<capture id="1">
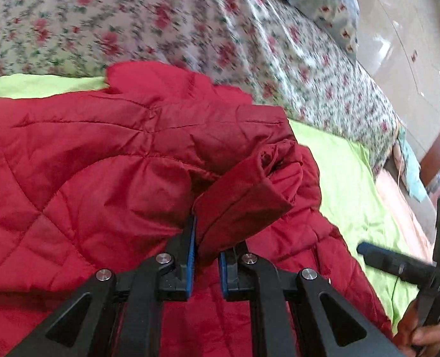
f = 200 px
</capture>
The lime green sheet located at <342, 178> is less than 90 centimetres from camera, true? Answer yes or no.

Yes

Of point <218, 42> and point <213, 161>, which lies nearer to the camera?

point <213, 161>

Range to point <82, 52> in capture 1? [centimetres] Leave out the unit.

22.3

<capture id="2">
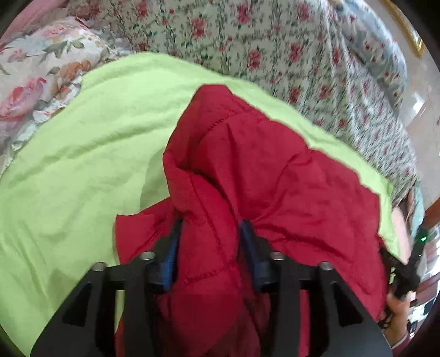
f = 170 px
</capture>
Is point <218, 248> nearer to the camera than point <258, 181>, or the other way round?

point <218, 248>

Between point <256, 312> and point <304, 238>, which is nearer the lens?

point <256, 312>

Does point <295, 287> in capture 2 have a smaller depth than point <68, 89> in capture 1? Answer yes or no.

Yes

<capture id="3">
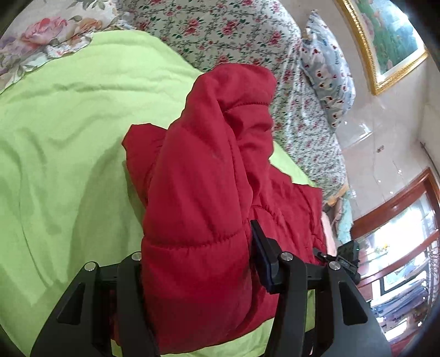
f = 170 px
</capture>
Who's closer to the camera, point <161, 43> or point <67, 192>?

point <67, 192>

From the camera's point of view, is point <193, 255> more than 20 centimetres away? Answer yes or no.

No

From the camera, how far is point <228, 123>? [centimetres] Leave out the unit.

12.3

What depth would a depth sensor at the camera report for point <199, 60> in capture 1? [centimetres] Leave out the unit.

32.7

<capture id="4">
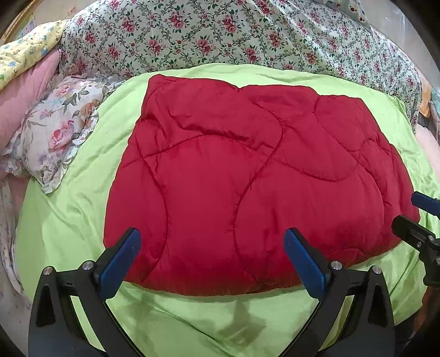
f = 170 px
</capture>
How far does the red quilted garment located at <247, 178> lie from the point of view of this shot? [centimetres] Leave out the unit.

15.8

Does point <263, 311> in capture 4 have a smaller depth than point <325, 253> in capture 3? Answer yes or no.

Yes

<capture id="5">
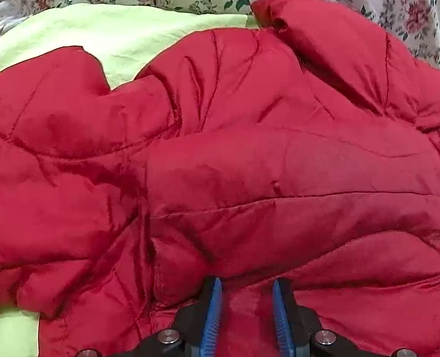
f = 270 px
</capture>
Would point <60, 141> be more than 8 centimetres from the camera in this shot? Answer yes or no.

Yes

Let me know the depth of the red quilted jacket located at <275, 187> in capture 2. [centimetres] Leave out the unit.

11.5

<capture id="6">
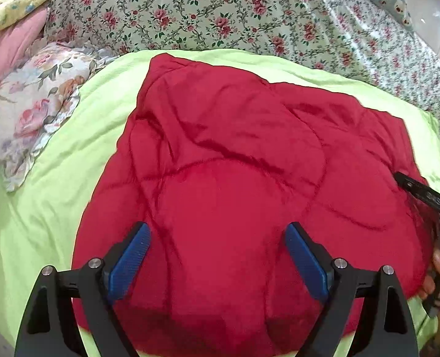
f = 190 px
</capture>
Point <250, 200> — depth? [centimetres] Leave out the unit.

12.6

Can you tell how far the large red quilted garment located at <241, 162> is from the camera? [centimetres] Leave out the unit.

14.5

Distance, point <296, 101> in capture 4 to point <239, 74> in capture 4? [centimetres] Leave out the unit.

25.9

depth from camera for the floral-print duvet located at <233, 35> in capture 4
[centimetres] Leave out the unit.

35.5

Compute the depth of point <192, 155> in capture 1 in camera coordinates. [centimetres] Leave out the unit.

13.0

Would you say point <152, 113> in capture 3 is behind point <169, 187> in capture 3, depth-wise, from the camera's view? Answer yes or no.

Yes

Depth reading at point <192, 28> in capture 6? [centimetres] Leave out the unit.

33.6

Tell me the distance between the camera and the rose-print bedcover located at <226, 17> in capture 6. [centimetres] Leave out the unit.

31.7

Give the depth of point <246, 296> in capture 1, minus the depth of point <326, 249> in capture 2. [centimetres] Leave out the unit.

-4.1

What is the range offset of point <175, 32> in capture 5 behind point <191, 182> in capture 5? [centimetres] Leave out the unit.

12.1

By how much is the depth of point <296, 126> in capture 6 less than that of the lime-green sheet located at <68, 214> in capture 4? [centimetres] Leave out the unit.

7.6

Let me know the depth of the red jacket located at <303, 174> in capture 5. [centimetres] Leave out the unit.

11.2

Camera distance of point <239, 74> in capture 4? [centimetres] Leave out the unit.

40.8

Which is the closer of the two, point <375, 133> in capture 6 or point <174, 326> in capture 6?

point <174, 326> in capture 6

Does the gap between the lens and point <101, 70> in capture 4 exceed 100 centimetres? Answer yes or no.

No

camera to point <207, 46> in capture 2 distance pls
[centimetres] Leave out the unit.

29.0

